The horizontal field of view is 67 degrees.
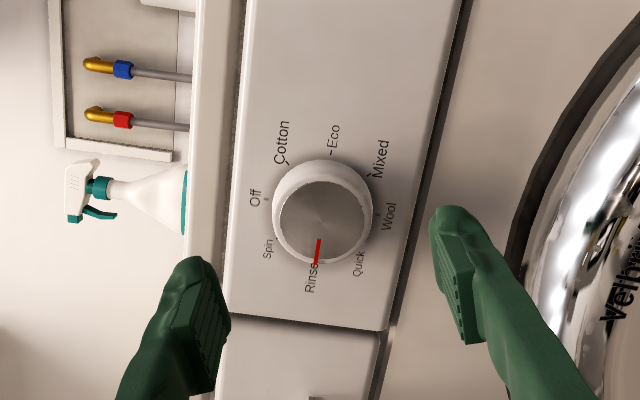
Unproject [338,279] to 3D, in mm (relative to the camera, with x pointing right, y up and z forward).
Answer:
(10, -44, 270)

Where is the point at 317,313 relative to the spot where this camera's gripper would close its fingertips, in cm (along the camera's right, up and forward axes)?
(-0.4, -3.8, 10.3)

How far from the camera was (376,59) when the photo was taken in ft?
0.750

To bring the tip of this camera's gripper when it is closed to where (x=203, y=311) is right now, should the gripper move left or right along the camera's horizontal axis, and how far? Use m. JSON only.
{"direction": "left", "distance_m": 0.039}

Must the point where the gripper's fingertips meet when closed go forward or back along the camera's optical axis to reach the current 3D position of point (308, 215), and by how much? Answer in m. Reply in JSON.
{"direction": "forward", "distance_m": 0.059}

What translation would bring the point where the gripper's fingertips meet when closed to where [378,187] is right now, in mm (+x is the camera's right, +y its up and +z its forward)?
(28, 33, 76)

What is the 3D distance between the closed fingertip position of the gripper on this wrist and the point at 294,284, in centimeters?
10.0

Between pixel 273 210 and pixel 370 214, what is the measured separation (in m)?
0.047

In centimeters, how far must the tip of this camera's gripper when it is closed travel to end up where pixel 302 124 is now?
9.2

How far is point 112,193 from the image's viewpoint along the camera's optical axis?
0.671m

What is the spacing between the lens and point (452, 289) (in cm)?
14.1

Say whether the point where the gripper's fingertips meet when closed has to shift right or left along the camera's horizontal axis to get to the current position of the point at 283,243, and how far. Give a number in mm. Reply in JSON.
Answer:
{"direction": "left", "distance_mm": 20}

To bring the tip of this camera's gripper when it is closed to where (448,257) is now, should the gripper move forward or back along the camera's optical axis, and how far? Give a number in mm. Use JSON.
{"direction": "back", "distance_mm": 32}

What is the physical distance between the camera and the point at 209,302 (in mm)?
161

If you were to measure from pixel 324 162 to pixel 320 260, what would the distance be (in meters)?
0.049

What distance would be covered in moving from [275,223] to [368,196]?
4.8 cm

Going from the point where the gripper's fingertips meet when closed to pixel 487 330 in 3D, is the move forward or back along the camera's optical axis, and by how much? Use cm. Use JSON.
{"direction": "back", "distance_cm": 5.0}

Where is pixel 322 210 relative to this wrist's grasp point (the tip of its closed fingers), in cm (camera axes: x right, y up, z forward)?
(-0.1, 2.2, 5.8)

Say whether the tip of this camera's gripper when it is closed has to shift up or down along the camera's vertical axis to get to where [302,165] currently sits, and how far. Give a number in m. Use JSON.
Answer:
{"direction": "up", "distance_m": 0.044}

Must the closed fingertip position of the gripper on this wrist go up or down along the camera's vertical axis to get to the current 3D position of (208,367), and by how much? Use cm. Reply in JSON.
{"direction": "down", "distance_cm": 2.3}
